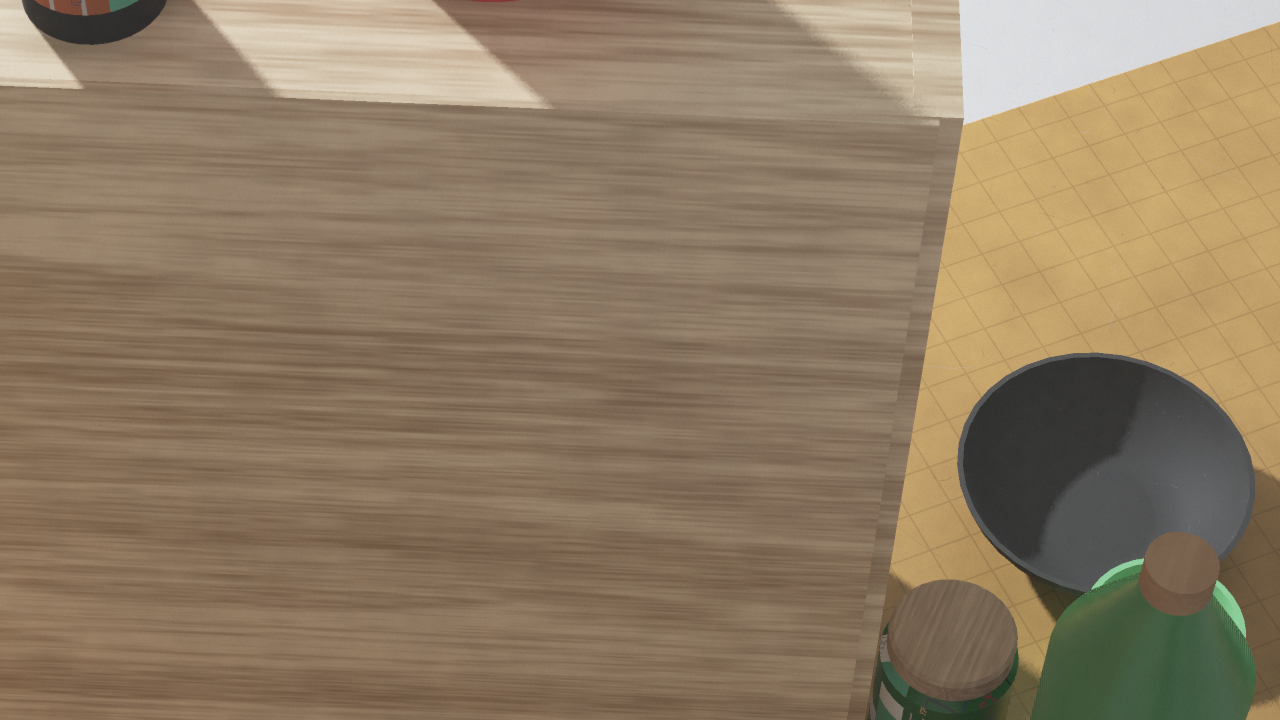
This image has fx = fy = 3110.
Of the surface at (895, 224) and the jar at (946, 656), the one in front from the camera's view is the surface at (895, 224).
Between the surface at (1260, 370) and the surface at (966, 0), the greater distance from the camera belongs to the surface at (966, 0).
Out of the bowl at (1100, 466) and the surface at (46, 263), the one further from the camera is the bowl at (1100, 466).
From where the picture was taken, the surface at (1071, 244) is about 1.75 metres away.
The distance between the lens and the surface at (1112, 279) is 1.74 metres.
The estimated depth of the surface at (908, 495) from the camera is 1.64 metres.
